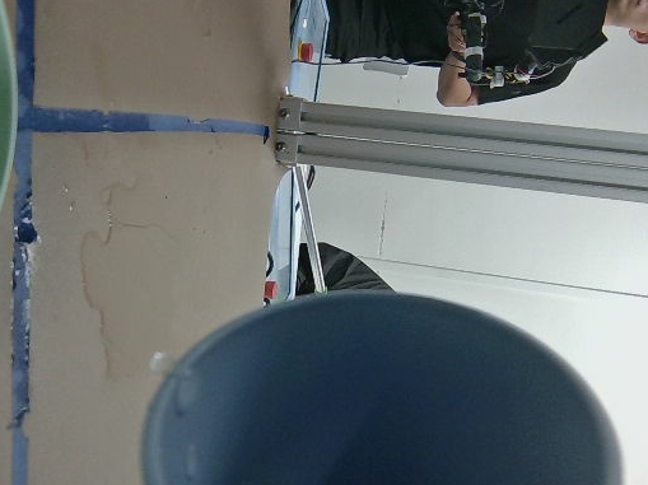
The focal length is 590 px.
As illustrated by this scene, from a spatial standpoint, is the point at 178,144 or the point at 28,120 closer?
the point at 28,120

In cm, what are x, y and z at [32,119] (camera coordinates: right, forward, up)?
(-11.3, 22.4, 4.8)

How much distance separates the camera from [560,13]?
1.11 metres

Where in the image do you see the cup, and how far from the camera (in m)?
(380, 432), 0.167 m

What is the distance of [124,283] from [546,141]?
403 millimetres

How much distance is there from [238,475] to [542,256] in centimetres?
245.9

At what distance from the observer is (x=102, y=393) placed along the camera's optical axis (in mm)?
311

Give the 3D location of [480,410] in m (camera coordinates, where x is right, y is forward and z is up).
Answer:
(0.041, 0.157, -0.044)

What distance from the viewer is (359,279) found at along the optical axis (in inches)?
61.81

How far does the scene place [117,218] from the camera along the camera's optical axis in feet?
0.99

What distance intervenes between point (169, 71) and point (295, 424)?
9.63 inches

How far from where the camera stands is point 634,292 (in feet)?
7.90

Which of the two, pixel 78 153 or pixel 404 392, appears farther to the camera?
pixel 78 153

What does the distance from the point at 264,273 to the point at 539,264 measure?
204.8cm

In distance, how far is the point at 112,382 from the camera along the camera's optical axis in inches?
12.63

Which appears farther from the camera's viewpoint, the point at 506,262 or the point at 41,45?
the point at 506,262

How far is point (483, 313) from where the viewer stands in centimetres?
15.9

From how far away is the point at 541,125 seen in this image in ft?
1.79
